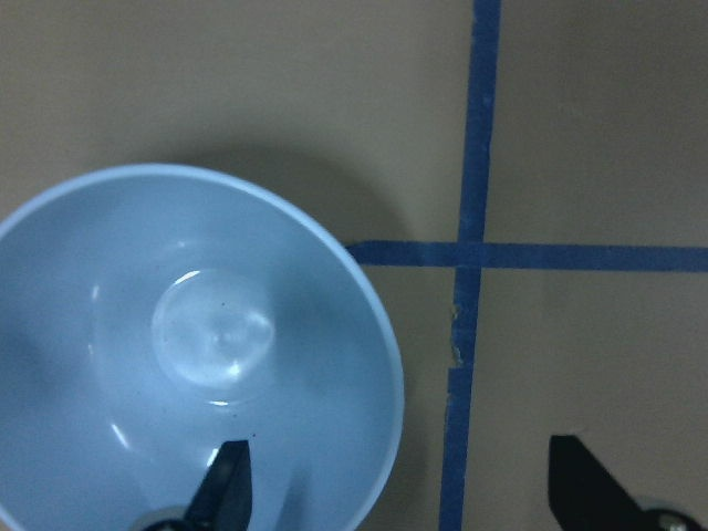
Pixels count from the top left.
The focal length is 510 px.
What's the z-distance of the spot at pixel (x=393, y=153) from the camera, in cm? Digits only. 18.9
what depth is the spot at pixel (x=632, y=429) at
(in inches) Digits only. 8.3
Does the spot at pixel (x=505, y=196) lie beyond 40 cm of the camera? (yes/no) no
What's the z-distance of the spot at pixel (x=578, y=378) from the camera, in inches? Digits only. 8.1
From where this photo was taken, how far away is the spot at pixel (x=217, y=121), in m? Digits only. 0.187
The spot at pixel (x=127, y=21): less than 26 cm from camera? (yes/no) yes
